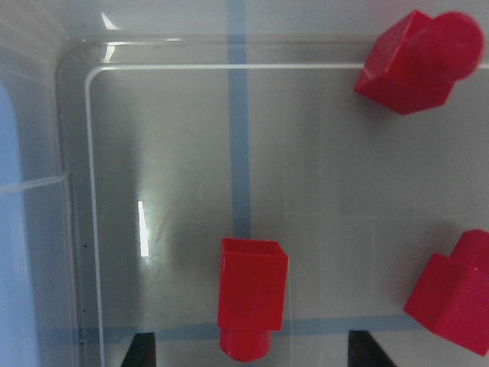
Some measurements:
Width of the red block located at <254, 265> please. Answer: 3.0 centimeters.
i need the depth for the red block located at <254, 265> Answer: 18.6 centimeters.
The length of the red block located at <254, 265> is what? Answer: 6.0 centimeters.
